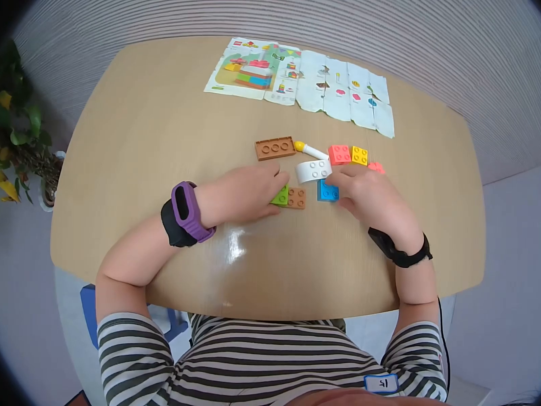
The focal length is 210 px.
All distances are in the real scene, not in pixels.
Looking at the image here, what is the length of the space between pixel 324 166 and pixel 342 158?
0.131 feet

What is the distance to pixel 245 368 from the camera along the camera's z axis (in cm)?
17.3

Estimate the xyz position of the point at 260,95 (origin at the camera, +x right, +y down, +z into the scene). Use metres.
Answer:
(-0.021, -0.204, 0.358)

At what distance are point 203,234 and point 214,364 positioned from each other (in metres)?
0.148

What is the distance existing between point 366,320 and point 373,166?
1.075 m

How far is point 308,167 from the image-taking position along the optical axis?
1.068ft

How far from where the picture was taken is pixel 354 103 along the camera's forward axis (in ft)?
1.266

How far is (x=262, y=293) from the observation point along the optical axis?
302 millimetres

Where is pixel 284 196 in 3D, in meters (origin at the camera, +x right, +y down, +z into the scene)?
(0.020, -0.009, 0.298)

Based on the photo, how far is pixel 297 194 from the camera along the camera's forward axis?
323mm

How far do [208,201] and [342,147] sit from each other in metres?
0.244

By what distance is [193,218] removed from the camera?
0.648ft

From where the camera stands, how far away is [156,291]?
10.87 inches

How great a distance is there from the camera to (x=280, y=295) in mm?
304

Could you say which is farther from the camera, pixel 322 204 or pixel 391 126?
pixel 391 126

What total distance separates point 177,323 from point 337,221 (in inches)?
34.41

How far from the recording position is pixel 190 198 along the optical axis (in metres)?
0.207

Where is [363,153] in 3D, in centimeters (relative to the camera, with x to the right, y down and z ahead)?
(16.6, -8.9, 34.1)

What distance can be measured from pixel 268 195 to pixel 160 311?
1205 millimetres
